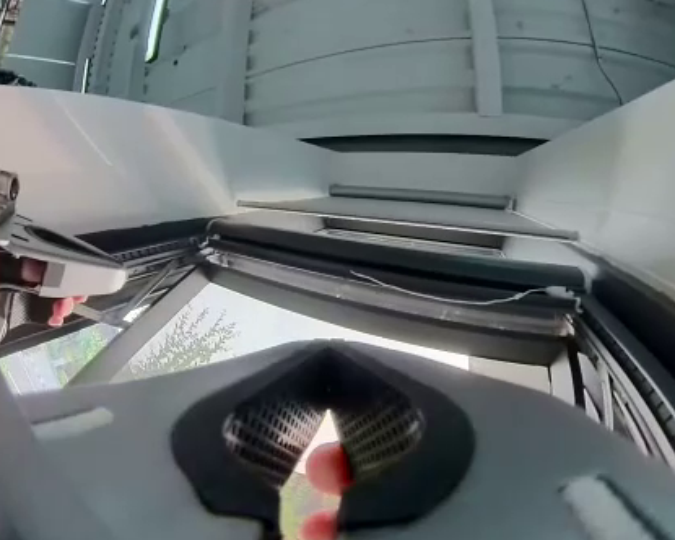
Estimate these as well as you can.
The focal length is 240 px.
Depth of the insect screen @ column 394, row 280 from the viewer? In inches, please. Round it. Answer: 13 in
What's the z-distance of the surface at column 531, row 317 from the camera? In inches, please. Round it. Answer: 11 in
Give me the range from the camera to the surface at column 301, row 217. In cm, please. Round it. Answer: 93 cm
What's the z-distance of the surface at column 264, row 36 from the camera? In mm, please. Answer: 1309 mm
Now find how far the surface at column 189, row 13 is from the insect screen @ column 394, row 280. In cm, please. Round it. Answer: 330 cm
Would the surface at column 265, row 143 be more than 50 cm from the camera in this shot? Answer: yep
